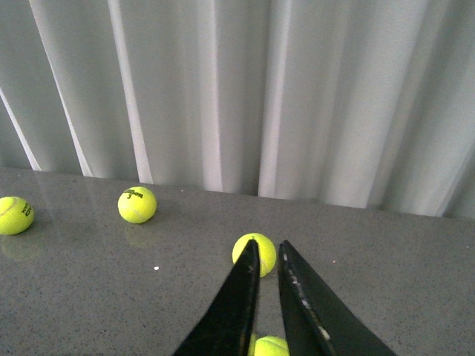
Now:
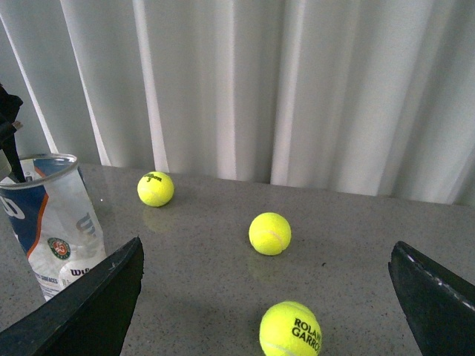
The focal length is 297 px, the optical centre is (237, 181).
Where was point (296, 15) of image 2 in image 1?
[282, 25]
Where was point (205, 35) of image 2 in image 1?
[187, 43]
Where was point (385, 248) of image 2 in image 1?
[373, 268]
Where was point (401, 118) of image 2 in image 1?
[391, 130]
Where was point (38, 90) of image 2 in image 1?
[11, 98]
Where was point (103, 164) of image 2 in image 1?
[84, 174]
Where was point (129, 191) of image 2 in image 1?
[110, 206]
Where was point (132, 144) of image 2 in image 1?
[114, 154]
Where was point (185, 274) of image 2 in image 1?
[165, 300]
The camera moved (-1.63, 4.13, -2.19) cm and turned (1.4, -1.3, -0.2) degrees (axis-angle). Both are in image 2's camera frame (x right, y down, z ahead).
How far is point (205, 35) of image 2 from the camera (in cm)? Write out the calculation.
Match in image 1: (187, 43)
Lens distortion: small
With the camera's turn undone = (187, 43) rotated by (-1.4, 1.3, 0.2) degrees = (195, 52)
Shift in y = 52 - 35 = 17 px
Pixels from centre = 52 - 181 = -129 px
Depth = (focal length * move down - pixels from centre * move ahead) / shift = (297 * 4.13 - (-129) * (-2.19)) / 17 = (1226.61 - 282.51) / 17 = 944.1 / 17 = 55.5 cm
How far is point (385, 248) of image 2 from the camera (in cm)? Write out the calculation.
Match in image 1: (373, 268)
Lens distortion: small
With the camera's turn undone = (373, 268) rotated by (-1.4, 1.3, 0.2) degrees = (382, 277)
Shift in y = 277 - 248 = 29 px
Pixels from centre = 277 - 181 = 96 px
Depth = (focal length * move down - pixels from centre * move ahead) / shift = (297 * 4.13 - 96 * (-2.19)) / 29 = (1226.61 - (-210.24)) / 29 = 1436.85 / 29 = 49.5 cm
